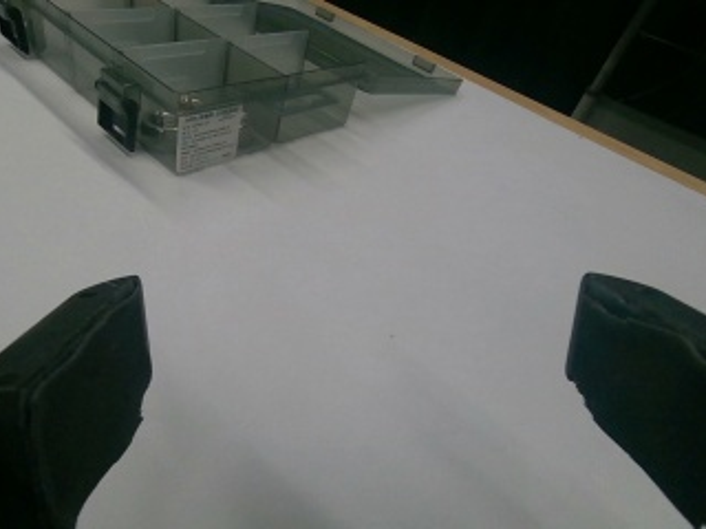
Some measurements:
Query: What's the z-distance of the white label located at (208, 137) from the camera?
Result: 219 millimetres
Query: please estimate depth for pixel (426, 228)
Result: 244 millimetres
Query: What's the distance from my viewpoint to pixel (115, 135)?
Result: 219 millimetres
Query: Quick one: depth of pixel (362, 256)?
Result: 214 millimetres
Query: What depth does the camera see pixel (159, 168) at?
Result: 222 millimetres
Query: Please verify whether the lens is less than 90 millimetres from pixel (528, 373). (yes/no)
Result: No
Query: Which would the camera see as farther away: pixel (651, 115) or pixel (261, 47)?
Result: Pixel (651, 115)
